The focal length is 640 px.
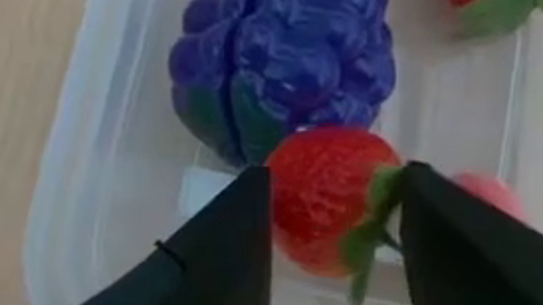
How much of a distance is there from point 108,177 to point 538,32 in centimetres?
12.5

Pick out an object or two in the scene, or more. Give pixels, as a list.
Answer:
- pink fruit [492,195]

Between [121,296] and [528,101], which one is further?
[528,101]

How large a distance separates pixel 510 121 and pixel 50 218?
4.91 inches

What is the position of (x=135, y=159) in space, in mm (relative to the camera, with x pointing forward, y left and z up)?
(169, 36, -2)

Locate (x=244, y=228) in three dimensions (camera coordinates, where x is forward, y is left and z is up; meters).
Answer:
(0.082, 0.003, -0.009)

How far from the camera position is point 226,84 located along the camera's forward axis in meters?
0.128

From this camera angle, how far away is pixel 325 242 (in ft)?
0.345

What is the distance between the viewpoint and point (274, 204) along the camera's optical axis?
10.7 cm

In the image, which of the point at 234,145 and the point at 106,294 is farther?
the point at 234,145

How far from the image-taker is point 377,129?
172mm

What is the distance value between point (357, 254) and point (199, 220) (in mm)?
33

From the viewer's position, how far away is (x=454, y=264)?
8.2 centimetres

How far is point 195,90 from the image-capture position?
131 mm

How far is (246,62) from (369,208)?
0.131ft

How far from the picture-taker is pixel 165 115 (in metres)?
0.171

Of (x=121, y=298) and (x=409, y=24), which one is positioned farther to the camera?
(x=409, y=24)

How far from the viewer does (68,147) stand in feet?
0.554
